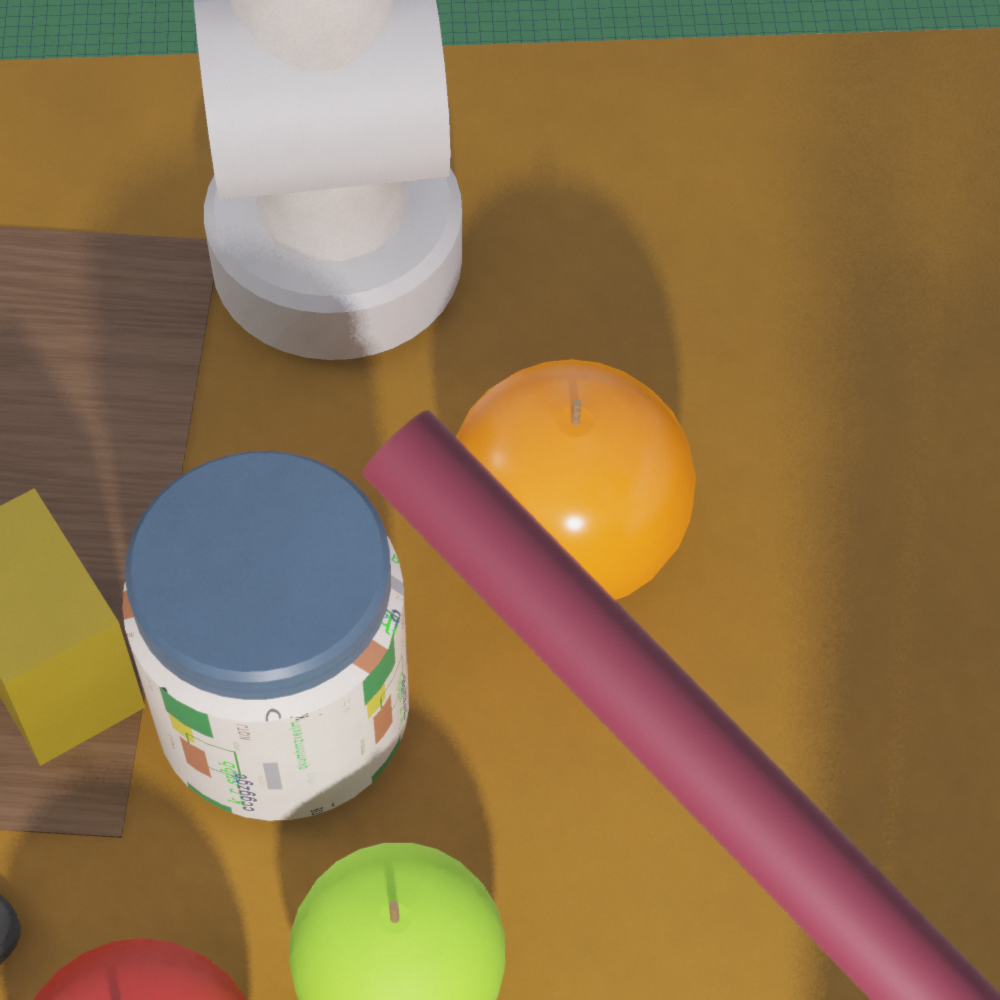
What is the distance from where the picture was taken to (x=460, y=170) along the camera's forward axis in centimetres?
74.6

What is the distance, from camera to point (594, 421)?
23.86 inches

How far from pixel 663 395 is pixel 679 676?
432 mm

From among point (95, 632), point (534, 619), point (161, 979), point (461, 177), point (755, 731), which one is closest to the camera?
point (534, 619)

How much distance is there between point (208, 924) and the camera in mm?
599

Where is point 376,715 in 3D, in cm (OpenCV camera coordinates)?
(-3.5, 6.1, 58.3)

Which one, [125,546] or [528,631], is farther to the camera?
[125,546]

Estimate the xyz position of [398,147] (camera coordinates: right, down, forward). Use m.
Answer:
(-0.031, -0.108, 0.624)

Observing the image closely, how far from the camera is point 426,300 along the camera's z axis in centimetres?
69.1

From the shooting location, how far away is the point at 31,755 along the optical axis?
0.624 metres

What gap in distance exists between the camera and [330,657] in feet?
1.769

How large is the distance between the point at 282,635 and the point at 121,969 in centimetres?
9.6

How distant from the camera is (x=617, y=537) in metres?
0.604

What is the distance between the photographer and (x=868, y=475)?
0.682m

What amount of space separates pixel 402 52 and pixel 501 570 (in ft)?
1.219

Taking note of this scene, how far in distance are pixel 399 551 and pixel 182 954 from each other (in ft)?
0.548

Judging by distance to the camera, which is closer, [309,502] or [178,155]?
[309,502]

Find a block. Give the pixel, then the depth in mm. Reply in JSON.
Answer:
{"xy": [56, 637], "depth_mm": 581}
